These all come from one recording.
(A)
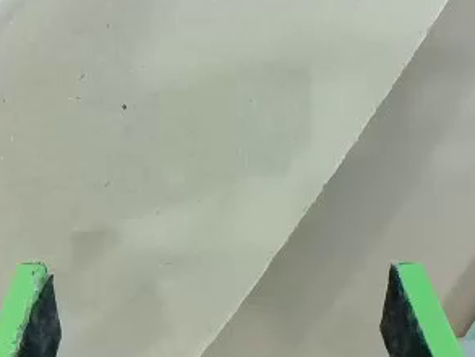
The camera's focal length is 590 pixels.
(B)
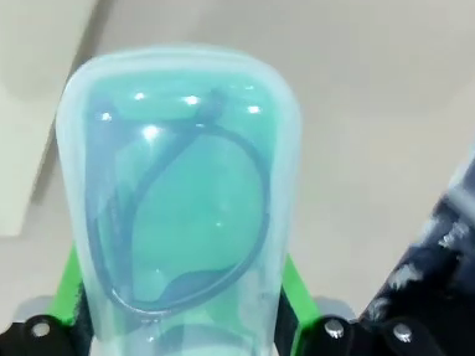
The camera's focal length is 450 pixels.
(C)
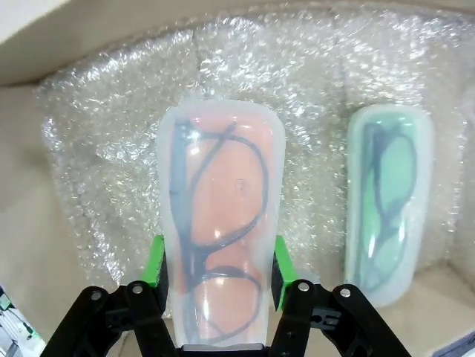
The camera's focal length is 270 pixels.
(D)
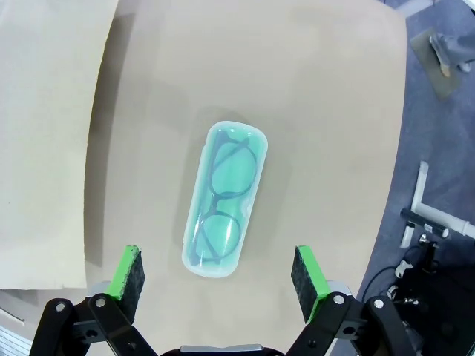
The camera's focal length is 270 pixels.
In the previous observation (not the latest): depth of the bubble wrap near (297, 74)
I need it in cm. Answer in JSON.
{"answer_cm": 16.4}

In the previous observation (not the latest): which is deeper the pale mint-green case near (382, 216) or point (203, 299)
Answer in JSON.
{"answer": "pale mint-green case near (382, 216)"}

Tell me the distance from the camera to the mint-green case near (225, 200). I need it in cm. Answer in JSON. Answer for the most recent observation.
{"answer_cm": 26.3}

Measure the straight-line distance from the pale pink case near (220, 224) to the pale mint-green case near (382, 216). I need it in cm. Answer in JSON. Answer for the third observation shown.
{"answer_cm": 11.3}

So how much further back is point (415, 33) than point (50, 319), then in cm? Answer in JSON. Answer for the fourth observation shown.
{"answer_cm": 104.4}

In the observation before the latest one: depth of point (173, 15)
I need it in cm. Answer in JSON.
{"answer_cm": 12.4}

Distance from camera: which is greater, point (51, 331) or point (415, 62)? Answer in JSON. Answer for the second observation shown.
{"answer": "point (415, 62)"}

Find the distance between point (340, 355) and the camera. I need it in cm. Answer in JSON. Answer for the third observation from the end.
{"answer_cm": 9.8}

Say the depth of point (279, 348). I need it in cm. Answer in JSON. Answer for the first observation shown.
{"answer_cm": 25.1}

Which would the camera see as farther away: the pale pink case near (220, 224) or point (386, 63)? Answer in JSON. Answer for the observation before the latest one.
{"answer": "point (386, 63)"}

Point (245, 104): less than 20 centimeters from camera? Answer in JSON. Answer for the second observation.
{"answer": true}

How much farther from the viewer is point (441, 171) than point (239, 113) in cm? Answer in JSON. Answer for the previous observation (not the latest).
{"answer_cm": 5.4}

